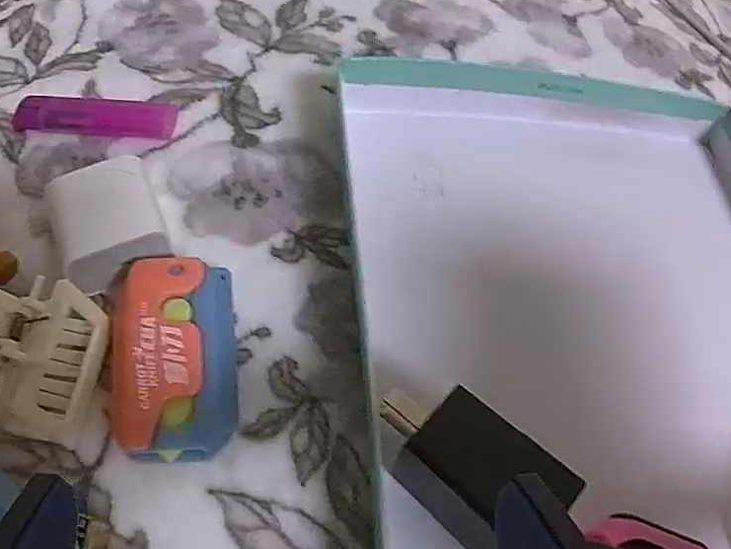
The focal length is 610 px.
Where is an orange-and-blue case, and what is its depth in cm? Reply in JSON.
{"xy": [173, 372], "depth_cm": 19.3}
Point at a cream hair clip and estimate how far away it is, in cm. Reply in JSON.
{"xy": [39, 357], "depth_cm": 16.9}
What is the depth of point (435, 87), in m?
0.261
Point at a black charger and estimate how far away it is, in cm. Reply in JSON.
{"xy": [474, 476], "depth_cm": 15.9}
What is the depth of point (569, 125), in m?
0.274
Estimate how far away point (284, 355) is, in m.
0.219
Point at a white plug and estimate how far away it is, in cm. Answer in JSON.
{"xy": [109, 219], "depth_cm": 21.3}
